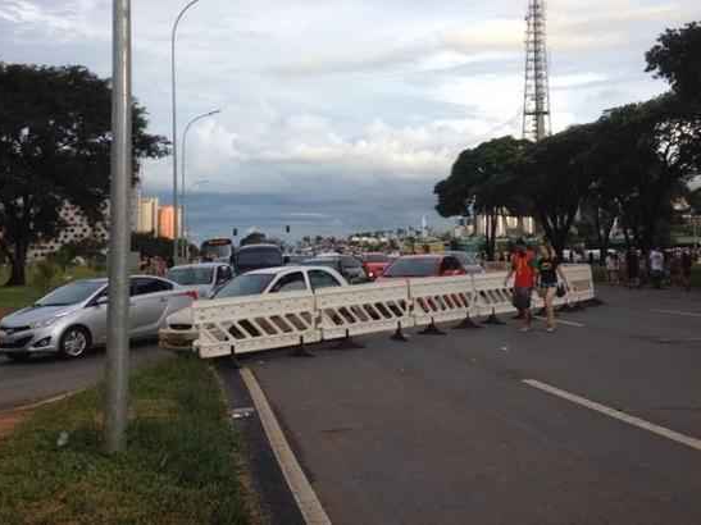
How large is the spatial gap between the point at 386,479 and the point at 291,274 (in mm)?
9741

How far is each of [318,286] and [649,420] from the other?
904 cm

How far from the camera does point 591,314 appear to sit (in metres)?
22.0

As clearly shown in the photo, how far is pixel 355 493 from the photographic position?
6595 mm

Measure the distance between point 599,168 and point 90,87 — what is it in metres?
28.3

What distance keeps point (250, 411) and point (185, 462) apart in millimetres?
3242

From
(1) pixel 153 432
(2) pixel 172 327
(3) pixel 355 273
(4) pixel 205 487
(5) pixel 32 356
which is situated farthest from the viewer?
(3) pixel 355 273

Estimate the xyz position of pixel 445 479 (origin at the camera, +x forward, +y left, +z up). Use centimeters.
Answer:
(681, -72, -164)

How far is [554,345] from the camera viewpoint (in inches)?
605

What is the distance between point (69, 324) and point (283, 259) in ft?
58.9

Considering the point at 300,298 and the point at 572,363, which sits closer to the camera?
the point at 572,363

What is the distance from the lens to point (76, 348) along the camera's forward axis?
17239 millimetres

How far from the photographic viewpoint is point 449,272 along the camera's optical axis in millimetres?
22971

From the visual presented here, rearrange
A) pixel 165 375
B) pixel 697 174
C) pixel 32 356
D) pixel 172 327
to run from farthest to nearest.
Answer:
pixel 697 174
pixel 32 356
pixel 172 327
pixel 165 375

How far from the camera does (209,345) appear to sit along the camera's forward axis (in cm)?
1423

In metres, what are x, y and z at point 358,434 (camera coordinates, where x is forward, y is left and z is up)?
(8.60, -0.07, -1.63)

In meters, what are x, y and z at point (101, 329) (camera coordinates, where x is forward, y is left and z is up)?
(17.74, 4.79, -1.30)

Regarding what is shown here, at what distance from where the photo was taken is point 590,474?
22.2 ft

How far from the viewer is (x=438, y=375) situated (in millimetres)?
12286

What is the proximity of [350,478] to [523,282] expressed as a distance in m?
11.7

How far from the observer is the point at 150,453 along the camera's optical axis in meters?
7.05

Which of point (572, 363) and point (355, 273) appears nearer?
point (572, 363)

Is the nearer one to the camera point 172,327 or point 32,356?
point 172,327
